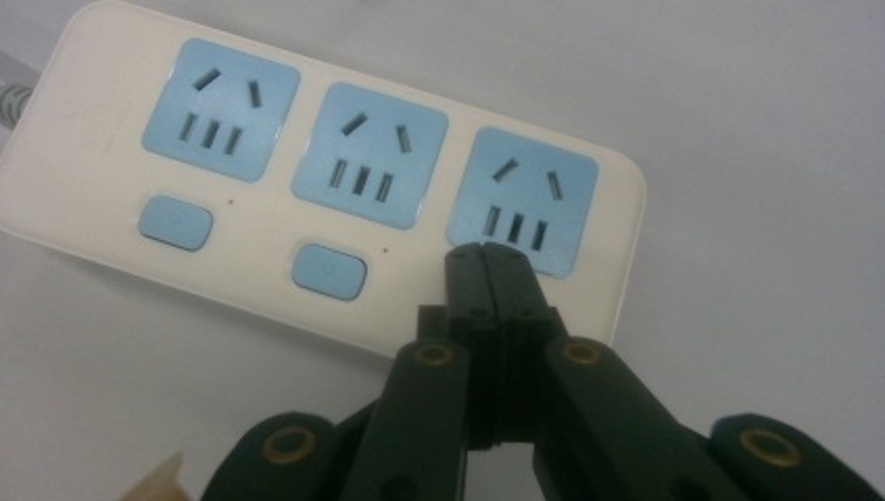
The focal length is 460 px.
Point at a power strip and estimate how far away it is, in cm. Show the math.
Pixel: (241, 172)
Edge pixels: (29, 108), (622, 289)
Apparent size = √((622 - 29)² + (289 - 108)²) = 620 px
Physical size ≈ 16.3 cm
Distance from the camera = focal length · physical size / apparent size = 460 · 16.3 / 620 = 12.1 cm
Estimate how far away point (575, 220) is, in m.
0.119
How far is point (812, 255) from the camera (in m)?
0.150
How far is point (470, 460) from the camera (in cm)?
13.5
